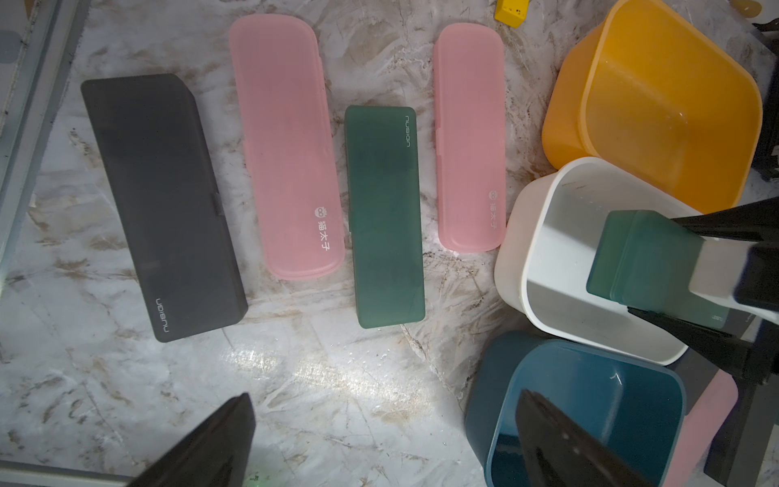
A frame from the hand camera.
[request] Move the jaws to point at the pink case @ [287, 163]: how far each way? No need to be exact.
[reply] left: 9 cm and up: 4 cm
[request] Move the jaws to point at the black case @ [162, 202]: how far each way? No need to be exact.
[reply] left: 18 cm and up: 2 cm
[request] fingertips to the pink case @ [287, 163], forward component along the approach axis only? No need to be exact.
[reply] approx. 19 cm
